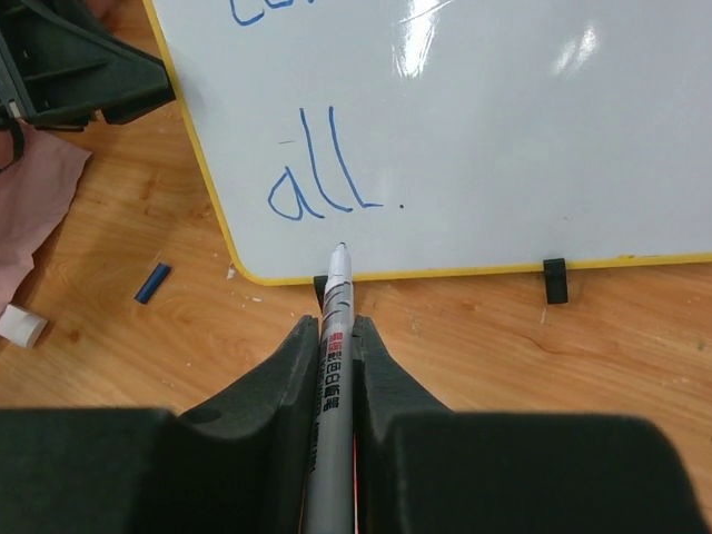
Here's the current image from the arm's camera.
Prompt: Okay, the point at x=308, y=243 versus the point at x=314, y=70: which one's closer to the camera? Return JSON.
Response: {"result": "point at x=314, y=70"}

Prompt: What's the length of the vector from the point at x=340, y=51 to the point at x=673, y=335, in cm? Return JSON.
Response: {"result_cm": 26.6}

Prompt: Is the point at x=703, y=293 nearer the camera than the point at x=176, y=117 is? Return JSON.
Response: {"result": true}

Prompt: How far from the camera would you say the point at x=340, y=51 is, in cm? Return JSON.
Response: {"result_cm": 27.9}

